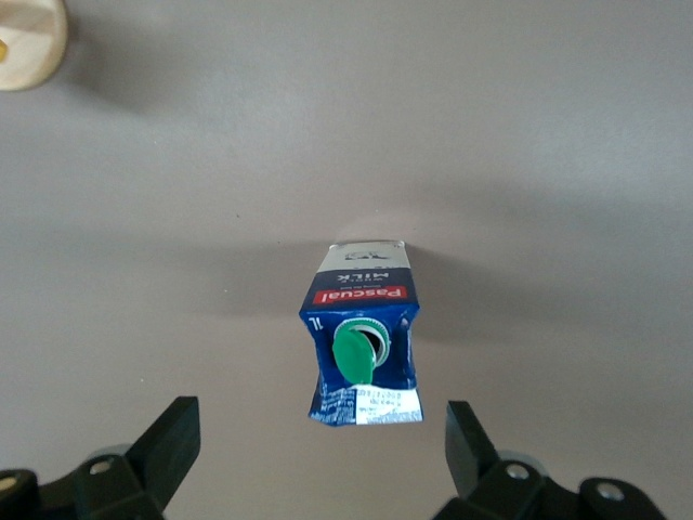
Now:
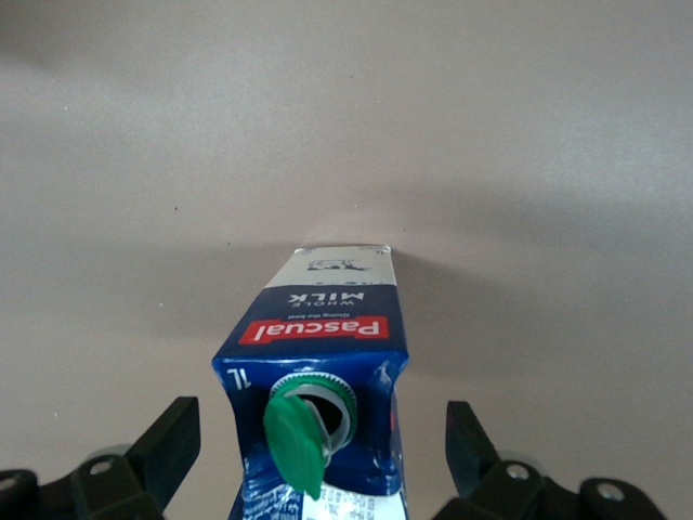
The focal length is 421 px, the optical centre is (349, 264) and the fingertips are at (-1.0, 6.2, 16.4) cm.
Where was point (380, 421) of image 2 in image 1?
[403, 346]
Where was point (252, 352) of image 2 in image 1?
[323, 308]
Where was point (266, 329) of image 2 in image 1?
[328, 295]
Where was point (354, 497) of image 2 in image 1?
[388, 393]
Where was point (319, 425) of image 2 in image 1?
[369, 344]
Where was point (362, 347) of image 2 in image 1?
[391, 302]
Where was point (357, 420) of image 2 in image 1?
[389, 346]
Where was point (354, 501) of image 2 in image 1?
[388, 395]
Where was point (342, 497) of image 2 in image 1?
[381, 394]
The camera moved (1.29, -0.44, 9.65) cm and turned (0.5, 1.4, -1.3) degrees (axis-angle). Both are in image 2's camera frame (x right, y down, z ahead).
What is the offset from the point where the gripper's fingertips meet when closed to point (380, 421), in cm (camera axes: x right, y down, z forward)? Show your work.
In image 1: (403, 346)
Lens distortion: small
Without the rotation = (403, 346) rotated by (-0.5, -1.4, 1.3) degrees = (391, 351)
Shift in y = 351 − 421 = -70 px
Pixels from centre = 351 − 264 = 87 px
Depth = (focal length × move down − pixels from centre × move ahead) / shift = (421 × (-0.44) − 87 × 9.65) / (-70) = (-185.24 − 839.55) / (-70) = -1024.79 / (-70) = 14.6 cm
Right of the camera = (x − centre x) × depth / focal length = (380 − 349) × 14.6 / 421 = 1.1 cm
Down from the camera = (y − centre y) × depth / focal length = (421 − 264) × 14.6 / 421 = 5.4 cm
Offset = (right, down, depth) − fingertips = (1.1, 5.4, 14.6) − (-1.0, 6.2, 16.4) = (2.1, -0.8, -1.8) cm
Would closing now pinch that exact spot? maybe
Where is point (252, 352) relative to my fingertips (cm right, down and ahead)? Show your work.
In image 1: (323, 308)
Lens distortion: small
Without the rotation = (323, 308) rotated by (-0.5, -1.4, 1.3) degrees = (312, 311)
Shift in x = 312 − 252 = 60 px
Pixels from centre = 312 − 349 = -37 px
Depth = (focal length × move right − pixels from centre × move ahead) / shift = (421 × 1.29 − (-37) × 9.65) / 60 = (543.09 − (-357.05)) / 60 = 900.14 / 60 = 15.0 cm
Right of the camera = (x − centre x) × depth / focal length = (252 − 349) × 15.0 / 421 = -3.5 cm
Down from the camera = (y − centre y) × depth / focal length = (352 − 264) × 15.0 / 421 = 3.1 cm
Offset = (right, down, depth) − fingertips = (-3.5, 3.1, 15.0) − (-1.0, 6.2, 16.4) = (-2.5, -3.1, -1.4) cm
Would closing now pinch that exact spot? no
